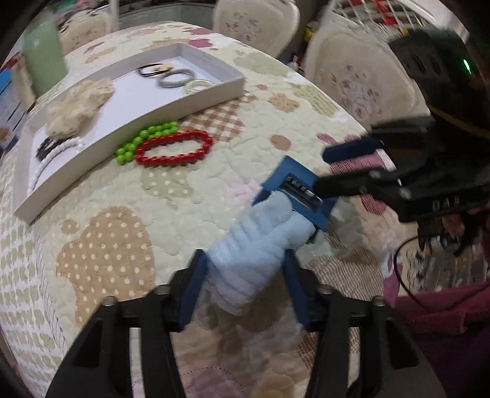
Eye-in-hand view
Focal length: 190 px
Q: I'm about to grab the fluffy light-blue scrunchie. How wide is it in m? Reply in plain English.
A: It's about 0.041 m across.
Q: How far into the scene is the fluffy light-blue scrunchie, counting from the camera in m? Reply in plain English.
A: It's about 0.110 m away.
